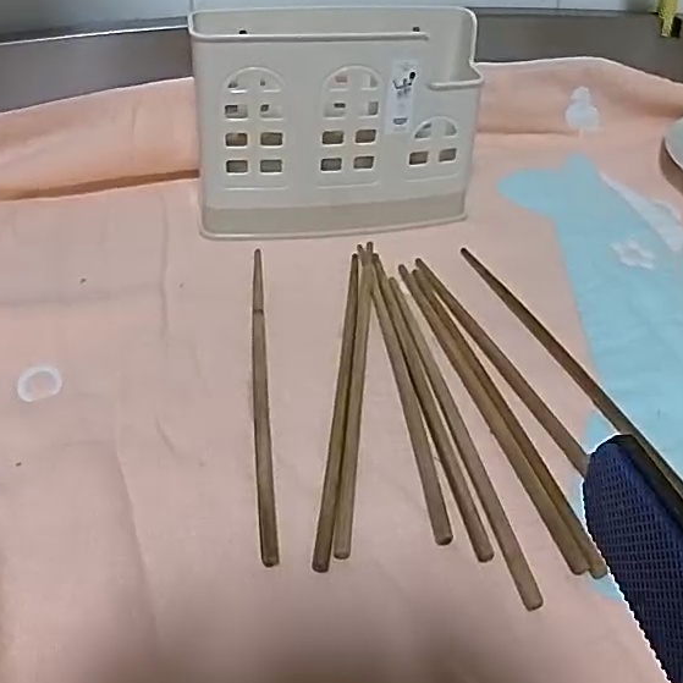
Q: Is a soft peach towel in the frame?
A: yes
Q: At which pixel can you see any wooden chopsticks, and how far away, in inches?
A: <414, 405>, 14.7 inches
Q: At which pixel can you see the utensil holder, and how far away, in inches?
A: <336, 126>, 18.9 inches
